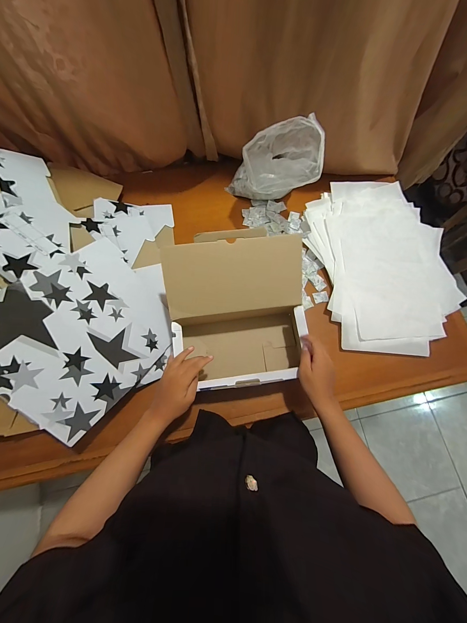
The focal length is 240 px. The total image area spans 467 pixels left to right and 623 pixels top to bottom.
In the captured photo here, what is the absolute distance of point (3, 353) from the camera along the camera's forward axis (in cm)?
39.3

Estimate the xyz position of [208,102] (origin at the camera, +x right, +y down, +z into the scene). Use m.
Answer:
(-0.057, -0.476, 0.537)

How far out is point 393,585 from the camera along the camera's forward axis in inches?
7.40

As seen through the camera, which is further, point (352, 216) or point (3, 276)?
point (352, 216)

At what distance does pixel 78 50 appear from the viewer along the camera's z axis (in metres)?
0.424

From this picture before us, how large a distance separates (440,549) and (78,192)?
1896 millimetres

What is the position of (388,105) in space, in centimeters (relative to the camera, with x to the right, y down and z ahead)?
(37.6, -50.0, 57.4)

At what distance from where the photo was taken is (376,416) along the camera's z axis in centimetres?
124.0

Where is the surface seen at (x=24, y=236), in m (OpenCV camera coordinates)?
(-0.393, -0.142, 0.443)

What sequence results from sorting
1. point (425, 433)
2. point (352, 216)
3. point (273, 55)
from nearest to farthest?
point (273, 55), point (352, 216), point (425, 433)

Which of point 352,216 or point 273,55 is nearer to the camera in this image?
point 273,55

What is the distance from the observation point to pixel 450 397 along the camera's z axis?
4.085 ft

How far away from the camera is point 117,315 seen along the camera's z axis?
501 mm

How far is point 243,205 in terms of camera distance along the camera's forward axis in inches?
27.28

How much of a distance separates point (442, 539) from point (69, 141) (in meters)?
2.019

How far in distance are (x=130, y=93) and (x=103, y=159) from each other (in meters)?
0.223

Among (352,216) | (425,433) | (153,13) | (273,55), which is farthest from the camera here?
(425,433)

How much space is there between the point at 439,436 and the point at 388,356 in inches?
40.13

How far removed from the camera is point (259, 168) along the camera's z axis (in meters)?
0.581

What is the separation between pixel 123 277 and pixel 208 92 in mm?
448

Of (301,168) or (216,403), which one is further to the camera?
(216,403)

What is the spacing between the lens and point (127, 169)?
29.00 inches

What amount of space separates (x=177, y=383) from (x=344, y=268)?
49.9 cm
